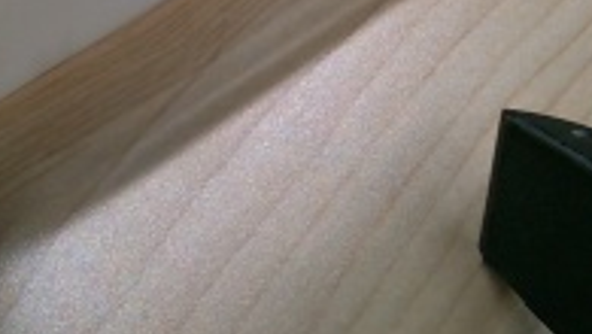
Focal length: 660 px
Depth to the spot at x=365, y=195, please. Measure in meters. 0.115
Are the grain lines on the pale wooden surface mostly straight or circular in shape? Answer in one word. Straight
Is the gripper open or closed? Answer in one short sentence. I can't tell from this photo whether the gripper is open or closed.
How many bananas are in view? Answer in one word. Zero
